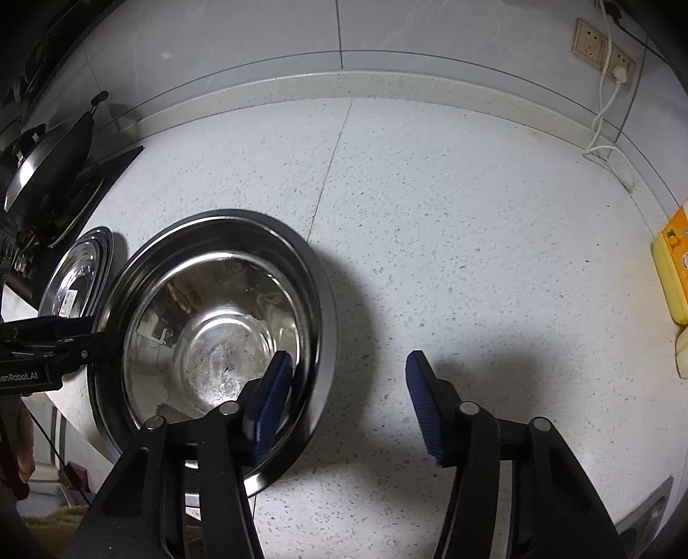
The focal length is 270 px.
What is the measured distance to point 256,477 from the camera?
8.9 centimetres

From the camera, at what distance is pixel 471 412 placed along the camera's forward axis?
73mm

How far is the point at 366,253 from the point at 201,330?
14.2 cm

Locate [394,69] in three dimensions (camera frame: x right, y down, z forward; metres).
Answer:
(0.081, -0.369, 0.321)

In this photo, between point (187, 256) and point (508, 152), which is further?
point (508, 152)

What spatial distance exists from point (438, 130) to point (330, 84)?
209 mm

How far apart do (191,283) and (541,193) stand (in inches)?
14.71

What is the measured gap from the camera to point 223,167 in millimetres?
287

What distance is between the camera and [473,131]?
30.2cm

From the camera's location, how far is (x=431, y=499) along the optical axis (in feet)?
0.39

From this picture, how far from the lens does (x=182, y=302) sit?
175mm

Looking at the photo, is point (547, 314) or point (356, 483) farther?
point (547, 314)

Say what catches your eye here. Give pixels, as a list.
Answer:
- white cable (595, 128)
- black stove (107, 180)

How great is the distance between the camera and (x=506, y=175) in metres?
0.25

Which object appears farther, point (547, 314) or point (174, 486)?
point (547, 314)

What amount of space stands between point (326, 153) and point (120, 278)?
249 millimetres

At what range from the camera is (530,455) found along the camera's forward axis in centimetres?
5.2

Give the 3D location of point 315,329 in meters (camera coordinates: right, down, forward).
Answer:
(-0.015, 0.020, 0.130)
